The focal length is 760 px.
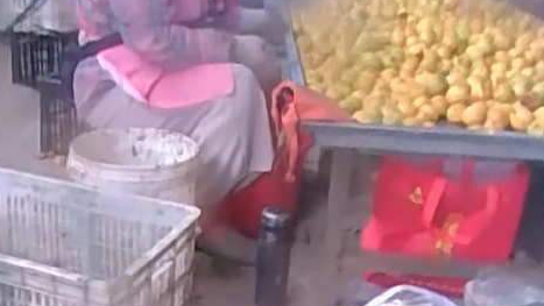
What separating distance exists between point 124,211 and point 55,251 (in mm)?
220

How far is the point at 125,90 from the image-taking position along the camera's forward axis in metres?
2.633

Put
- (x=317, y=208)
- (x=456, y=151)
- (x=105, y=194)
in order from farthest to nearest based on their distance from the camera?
(x=317, y=208) > (x=456, y=151) > (x=105, y=194)

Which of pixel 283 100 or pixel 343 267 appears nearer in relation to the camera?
pixel 283 100

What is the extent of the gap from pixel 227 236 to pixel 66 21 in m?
1.056

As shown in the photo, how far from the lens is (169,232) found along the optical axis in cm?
148.8

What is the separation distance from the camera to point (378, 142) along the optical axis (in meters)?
1.735

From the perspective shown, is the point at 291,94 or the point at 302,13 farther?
the point at 302,13

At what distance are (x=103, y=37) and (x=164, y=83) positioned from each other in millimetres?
247

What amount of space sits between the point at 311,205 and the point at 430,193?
14.41 inches

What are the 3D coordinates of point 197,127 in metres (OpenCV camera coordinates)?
(-0.213, -0.074, 2.170)

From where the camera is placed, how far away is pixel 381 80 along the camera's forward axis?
6.485 feet

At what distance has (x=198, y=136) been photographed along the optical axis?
215.2 centimetres

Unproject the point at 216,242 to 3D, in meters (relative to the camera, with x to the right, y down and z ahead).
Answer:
(-0.166, 0.267, 2.250)

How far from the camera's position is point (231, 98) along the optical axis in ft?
6.530

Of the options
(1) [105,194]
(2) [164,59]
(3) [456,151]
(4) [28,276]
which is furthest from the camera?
(2) [164,59]

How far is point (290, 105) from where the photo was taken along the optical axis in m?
1.789

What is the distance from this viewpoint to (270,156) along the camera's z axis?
6.488ft

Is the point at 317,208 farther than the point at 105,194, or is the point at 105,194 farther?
the point at 317,208

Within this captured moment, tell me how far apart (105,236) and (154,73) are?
94.0 centimetres

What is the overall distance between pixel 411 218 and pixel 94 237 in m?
0.755

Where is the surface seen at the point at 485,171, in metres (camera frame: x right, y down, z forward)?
(0.462, 0.041, 1.700)

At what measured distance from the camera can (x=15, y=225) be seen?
1.669 meters
